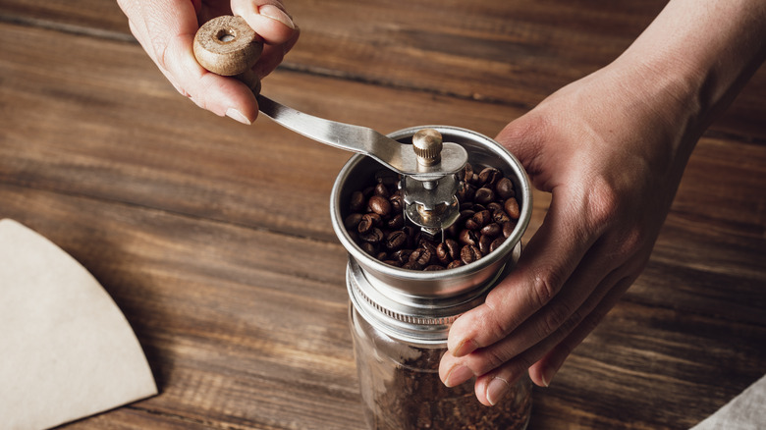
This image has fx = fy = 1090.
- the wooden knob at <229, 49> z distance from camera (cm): 42
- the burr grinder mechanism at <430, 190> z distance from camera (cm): 45
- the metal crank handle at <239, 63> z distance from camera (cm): 42
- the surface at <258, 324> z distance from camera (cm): 61
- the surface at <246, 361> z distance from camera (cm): 60
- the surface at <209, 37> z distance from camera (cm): 43
